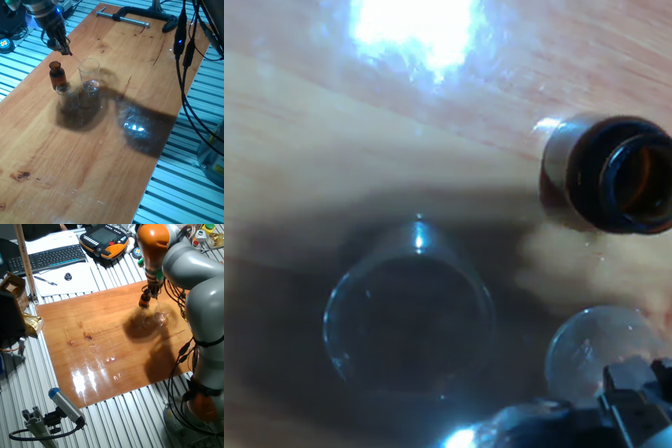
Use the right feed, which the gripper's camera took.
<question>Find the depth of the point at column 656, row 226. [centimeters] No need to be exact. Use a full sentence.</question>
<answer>The point at column 656, row 226 lies at roughly 27 centimeters from the camera.</answer>
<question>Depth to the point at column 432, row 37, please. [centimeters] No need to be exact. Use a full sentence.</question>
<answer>The camera is separated from the point at column 432, row 37 by 35 centimeters.</answer>
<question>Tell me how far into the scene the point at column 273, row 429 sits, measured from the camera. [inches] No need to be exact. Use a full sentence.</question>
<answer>Along the camera's viewing axis, the point at column 273, row 429 is 15 inches out.</answer>
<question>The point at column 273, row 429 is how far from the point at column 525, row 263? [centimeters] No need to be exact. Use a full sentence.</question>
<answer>The point at column 525, row 263 and the point at column 273, row 429 are 17 centimeters apart.</answer>
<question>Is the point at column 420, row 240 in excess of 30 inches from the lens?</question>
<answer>No</answer>
